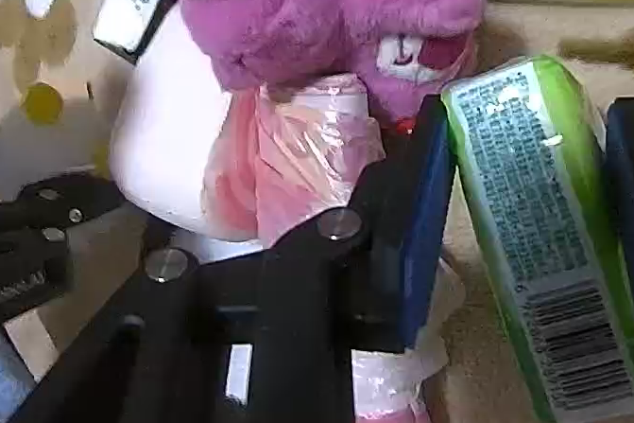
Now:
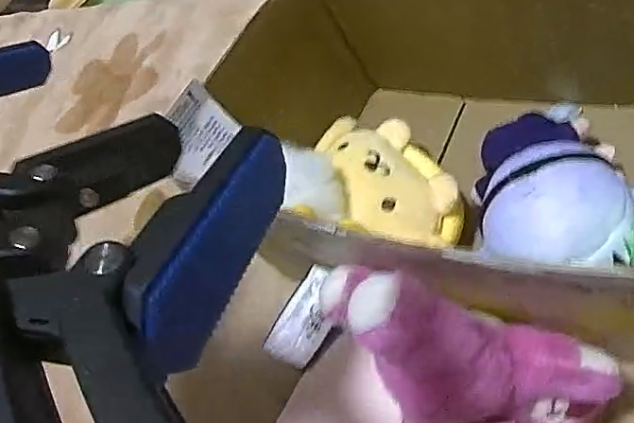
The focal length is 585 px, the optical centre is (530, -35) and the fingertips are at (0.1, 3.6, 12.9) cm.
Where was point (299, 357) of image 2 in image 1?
[128, 38]
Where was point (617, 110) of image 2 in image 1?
out of view
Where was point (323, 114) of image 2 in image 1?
out of view
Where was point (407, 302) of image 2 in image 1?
out of view
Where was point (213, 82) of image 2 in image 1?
out of view
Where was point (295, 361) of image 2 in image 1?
[124, 45]
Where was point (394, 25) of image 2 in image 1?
out of view
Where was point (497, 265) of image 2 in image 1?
out of view
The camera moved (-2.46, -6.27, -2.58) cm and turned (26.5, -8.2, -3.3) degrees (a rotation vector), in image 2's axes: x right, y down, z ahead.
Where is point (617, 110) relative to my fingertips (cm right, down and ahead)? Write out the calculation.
Match in image 1: out of view, so can't triangulate
Depth ≈ 31.0 cm
Right of the camera ≈ 4.7 cm
Down from the camera ≈ 7.9 cm
From the fingertips = (right, down, depth) - fingertips = (4.7, 7.9, 31.0) - (0.1, 3.6, 12.9) = (4.6, 4.3, 18.1) cm
Would the fingertips close on that exact spot? no
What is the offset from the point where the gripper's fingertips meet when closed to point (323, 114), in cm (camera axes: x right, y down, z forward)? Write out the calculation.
Match in image 1: out of view, so can't triangulate
Depth ≈ 32.1 cm
Right of the camera ≈ -12.2 cm
Down from the camera ≈ 8.7 cm
From the fingertips = (right, down, depth) - fingertips = (-12.2, 8.7, 32.1) - (0.1, 3.6, 12.9) = (-12.3, 5.1, 19.2) cm
Would the fingertips close on that exact spot? no
